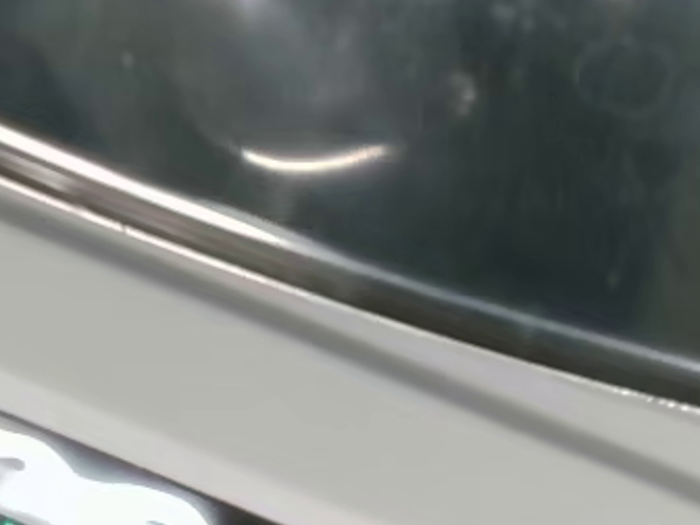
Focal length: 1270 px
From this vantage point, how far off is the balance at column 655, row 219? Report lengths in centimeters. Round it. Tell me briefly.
Around 15cm.

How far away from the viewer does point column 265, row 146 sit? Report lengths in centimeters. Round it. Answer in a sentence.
It's about 16cm away.

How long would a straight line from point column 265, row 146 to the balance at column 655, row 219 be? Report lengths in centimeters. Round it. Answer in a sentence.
I get 5cm.

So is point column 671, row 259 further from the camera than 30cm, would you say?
No.

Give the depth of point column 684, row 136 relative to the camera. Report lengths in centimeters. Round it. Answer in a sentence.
The depth is 16cm.

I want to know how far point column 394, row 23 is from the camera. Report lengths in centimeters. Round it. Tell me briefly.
Depth: 16cm.

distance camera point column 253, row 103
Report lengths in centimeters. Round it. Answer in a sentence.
It's roughly 16cm from the lens.

